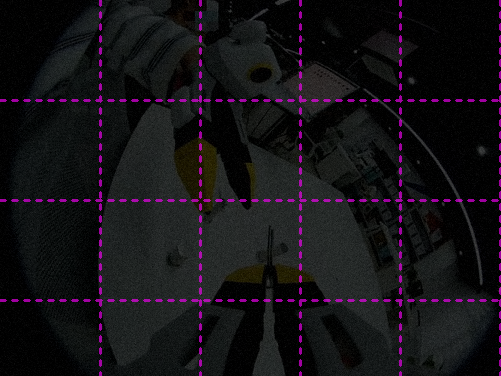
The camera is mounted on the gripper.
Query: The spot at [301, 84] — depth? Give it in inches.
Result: Approximately 23.7 inches.
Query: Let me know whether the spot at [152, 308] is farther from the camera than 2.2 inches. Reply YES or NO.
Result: YES.
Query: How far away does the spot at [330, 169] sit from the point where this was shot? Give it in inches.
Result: Approximately 133.5 inches.
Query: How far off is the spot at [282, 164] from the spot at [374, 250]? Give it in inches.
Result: Approximately 198.0 inches.
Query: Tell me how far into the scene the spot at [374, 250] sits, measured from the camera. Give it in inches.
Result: Approximately 153.8 inches.
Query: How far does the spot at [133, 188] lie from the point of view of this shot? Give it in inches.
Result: Approximately 8.3 inches.
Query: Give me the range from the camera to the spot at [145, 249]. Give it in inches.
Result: Approximately 7.1 inches.
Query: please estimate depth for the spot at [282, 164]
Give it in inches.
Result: Approximately 24.3 inches.
